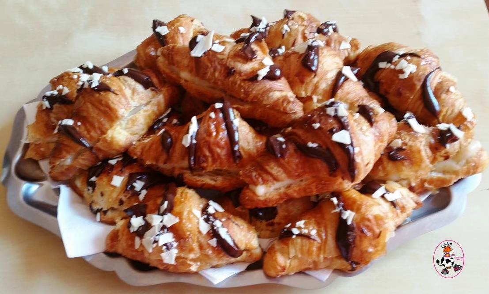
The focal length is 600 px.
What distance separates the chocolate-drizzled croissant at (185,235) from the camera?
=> Around 14.7 inches
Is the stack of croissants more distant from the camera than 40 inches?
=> Nope
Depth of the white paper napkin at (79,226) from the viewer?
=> Around 15.9 inches
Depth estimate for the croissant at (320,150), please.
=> Around 14.4 inches
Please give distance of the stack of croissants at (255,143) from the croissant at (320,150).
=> Around 1.9 inches
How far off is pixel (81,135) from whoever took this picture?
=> Around 16.1 inches
